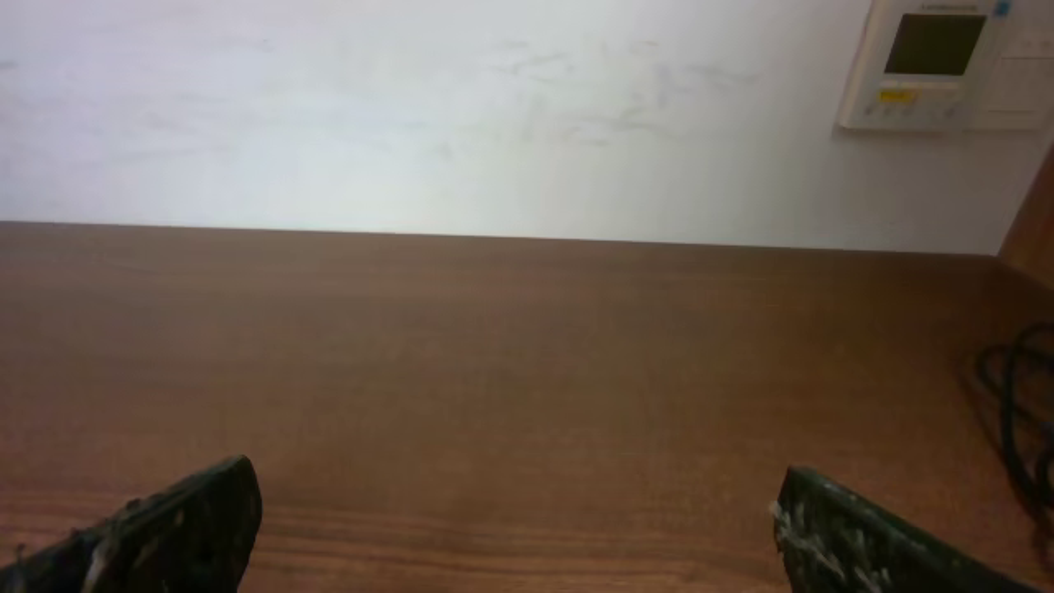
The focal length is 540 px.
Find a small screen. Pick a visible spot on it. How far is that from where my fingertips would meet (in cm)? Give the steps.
Where the fingertips would meet: at (521, 491), depth ≈ 9.5 cm
Small screen: at (939, 58), depth ≈ 52.4 cm
Forward = object depth − fingertip depth = 52.4 − 9.5 = 42.9 cm
Right of the fingertips ≈ 41.3 cm
Down from the fingertips ≈ -26.9 cm
Total distance = √(forward² + right² + down²) = √(42.9² + 41.3² + (-26.9)²) = 65.3 cm
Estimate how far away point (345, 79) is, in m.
0.547
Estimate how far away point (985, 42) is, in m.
0.517
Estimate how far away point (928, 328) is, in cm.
48.3
